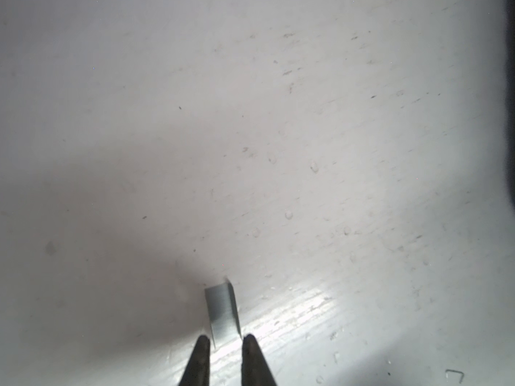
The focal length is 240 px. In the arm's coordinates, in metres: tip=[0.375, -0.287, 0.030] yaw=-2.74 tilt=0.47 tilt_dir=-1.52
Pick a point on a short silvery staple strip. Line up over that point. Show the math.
Short silvery staple strip: at (222, 313)
Spot straight below the gripper: (216, 325)
Error right in the image ≈ 0.003 m
Error up in the image ≈ 0.005 m
Image right, in the arm's axes = (cos(yaw), sin(yaw)) = (cos(-2.74), sin(-2.74)) = (-0.920, -0.391)
Image up, in the arm's axes = (-sin(yaw), cos(yaw)) = (0.391, -0.920)
Move = error right · image right + error up · image up = 0.003 · (-0.920, -0.391) + 0.005 · (0.391, -0.920) = (-0.001, -0.006) m
Goal = tip + move = (0.375, -0.287) + (-0.001, -0.006) = (0.374, -0.293) m
Length of the move = √((-0.001)² + (-0.006)²) = 0.006 m
Lined up before the move (within 0.02 m)? 0.006 < 0.02, so yes
